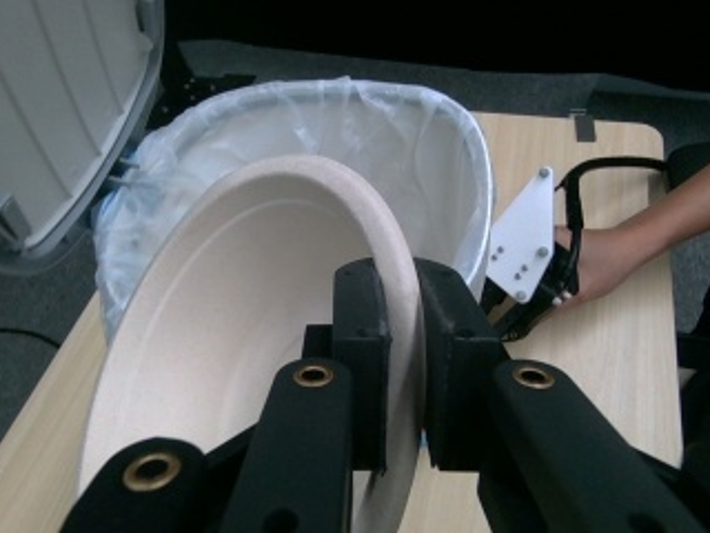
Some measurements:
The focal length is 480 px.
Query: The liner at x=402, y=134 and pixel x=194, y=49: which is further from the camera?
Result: pixel x=194, y=49
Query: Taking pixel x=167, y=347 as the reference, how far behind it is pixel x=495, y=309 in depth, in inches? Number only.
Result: 8.8
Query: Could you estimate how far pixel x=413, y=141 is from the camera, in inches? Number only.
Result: 12.5
